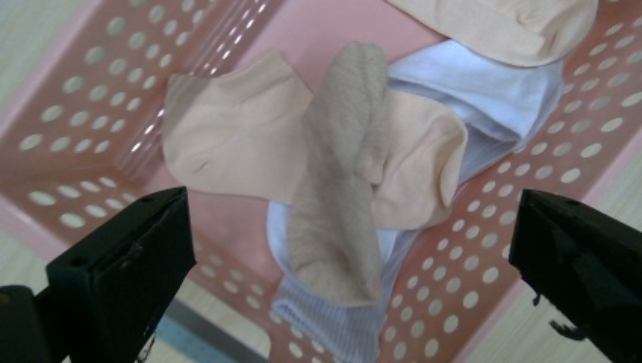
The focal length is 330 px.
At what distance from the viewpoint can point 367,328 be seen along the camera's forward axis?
19.8 cm

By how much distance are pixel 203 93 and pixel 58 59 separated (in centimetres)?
7.8

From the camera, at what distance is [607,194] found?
0.240 m

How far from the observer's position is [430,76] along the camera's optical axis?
0.624ft

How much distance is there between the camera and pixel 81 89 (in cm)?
14.2

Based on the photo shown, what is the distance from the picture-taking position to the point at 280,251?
0.211 meters

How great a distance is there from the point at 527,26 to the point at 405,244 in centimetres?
16.0

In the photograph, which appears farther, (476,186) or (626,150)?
(476,186)

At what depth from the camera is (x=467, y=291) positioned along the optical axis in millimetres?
163

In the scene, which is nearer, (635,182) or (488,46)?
(488,46)

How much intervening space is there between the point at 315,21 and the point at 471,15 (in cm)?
9.8

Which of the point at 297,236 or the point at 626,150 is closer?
the point at 626,150

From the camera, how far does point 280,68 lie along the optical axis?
0.202 metres

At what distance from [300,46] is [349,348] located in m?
0.184

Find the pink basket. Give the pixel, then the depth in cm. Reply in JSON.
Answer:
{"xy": [551, 161], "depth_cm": 17.2}

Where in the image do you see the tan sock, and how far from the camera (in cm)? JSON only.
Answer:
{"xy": [341, 197], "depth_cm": 16.3}

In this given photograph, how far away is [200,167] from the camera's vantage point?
0.206 metres

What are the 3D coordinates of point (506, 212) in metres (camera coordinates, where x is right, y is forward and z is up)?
(0.100, 0.176, -0.017)

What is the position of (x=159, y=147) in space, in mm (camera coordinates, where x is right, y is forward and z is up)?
(-101, 205, 22)
